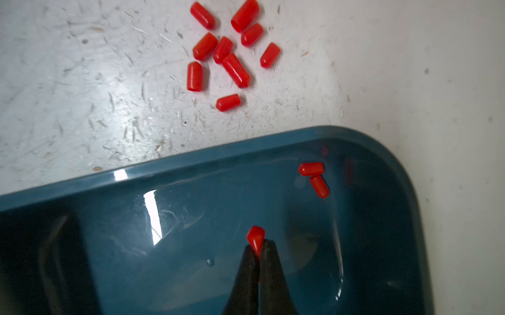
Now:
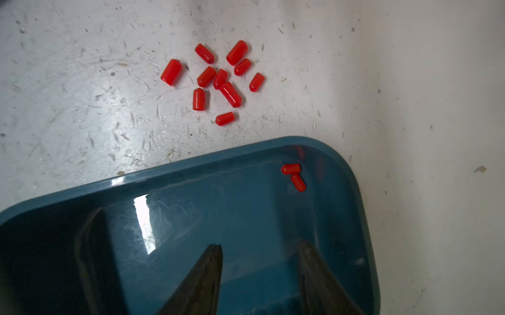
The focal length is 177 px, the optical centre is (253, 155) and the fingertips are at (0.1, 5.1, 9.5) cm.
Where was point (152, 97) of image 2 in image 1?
[136, 73]
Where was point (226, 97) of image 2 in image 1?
[231, 75]
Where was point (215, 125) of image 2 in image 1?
[215, 111]
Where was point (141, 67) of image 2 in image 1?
[122, 33]
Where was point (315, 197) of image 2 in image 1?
[340, 204]
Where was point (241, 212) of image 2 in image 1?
[246, 220]
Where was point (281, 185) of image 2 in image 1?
[298, 188]
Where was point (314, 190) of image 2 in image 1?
[340, 196]
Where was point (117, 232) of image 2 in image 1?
[94, 242]
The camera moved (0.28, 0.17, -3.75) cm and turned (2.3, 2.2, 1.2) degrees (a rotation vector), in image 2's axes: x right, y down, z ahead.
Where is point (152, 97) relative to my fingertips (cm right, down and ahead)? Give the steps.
Match in image 1: (136, 73)
Lens distortion: small
Corrected for the turn = (136, 73) rotated by (-2.3, -2.2, -1.2) degrees = (127, 82)
Disparity in x = 127 - 152 = -25 px
Pixels from centre = 127 - 253 = -126 px
Depth = (focal length · move right - pixels from centre · move ahead) / disparity = (177 · 0.28 - (-126) · (-3.75)) / (-25) = (49.56 - 472.5) / (-25) = -422.94 / (-25) = 16.9 cm
Right of the camera ≈ -9.7 cm
Down from the camera ≈ -5.1 cm
From the fingertips = (right, down, depth) - fingertips = (-9.7, -5.1, 16.9) - (0.1, 5.1, 9.5) = (-9.8, -10.2, 7.4) cm
Between the fingers? no
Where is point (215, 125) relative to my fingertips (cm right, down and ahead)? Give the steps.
Match in image 1: (215, 111)
Lens distortion: small
Corrected for the turn = (215, 111) rotated by (-2.3, -2.2, -1.2) degrees = (207, 119)
Disparity in x = 207 - 215 = -8 px, too small to triangulate
Depth by eye ≈ 17.5 cm
Right of the camera ≈ -3.9 cm
Down from the camera ≈ -2.8 cm
From the fingertips = (right, down, depth) - fingertips = (-3.9, -2.8, 17.5) - (0.1, 5.1, 9.5) = (-4.0, -7.9, 8.0) cm
Between the fingers? no
